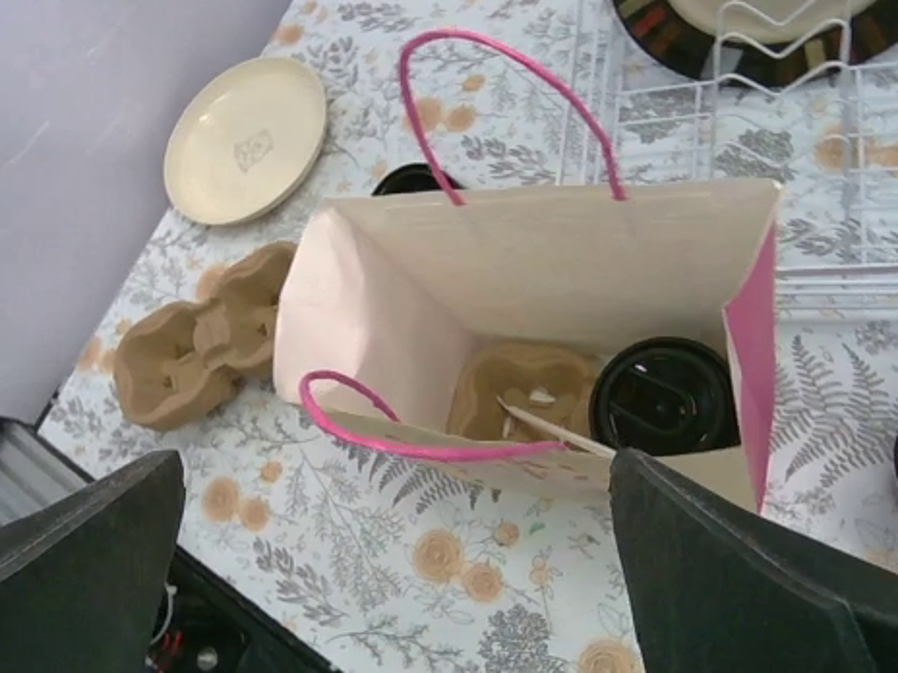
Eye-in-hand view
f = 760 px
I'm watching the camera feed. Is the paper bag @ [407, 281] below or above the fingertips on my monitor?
In the image, the paper bag @ [407, 281] is above the fingertips.
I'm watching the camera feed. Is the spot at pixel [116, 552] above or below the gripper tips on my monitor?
The spot at pixel [116, 552] appears below the gripper tips in the picture.
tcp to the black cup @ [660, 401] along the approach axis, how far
About 0.187 meters.
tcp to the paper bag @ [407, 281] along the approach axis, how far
About 0.252 meters.
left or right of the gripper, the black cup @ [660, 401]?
Should be right.
